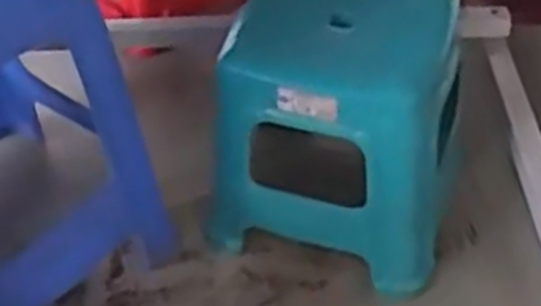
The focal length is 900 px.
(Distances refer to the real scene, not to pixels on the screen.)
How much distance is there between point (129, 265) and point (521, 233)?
0.477 meters

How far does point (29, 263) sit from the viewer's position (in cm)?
91.5

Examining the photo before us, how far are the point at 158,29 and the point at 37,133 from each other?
0.784 ft

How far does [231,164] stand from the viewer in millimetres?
1044

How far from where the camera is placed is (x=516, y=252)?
1.066 meters

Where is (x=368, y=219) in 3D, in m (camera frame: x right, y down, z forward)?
(0.111, 0.075, 1.033)

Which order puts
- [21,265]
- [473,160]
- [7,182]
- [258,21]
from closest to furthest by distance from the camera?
[21,265], [258,21], [473,160], [7,182]

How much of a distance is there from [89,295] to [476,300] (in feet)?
1.515

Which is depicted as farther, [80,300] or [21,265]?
[80,300]

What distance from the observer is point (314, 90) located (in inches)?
37.17

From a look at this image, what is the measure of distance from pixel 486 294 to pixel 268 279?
0.856 ft

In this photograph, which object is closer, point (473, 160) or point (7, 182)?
point (473, 160)

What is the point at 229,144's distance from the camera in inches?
40.69

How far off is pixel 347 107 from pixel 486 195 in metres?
0.266

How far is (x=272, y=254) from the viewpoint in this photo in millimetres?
1136

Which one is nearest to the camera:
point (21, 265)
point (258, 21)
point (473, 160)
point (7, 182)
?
point (21, 265)

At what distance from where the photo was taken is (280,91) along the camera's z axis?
956 mm

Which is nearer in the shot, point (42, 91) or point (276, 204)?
point (276, 204)

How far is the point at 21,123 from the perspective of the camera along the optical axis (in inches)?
50.09

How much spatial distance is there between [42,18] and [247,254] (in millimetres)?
440

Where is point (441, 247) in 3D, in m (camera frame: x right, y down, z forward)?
(0.207, 0.114, 1.108)

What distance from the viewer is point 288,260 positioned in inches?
44.57

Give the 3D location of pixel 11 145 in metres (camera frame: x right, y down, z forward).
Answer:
(-0.372, -0.010, 1.277)
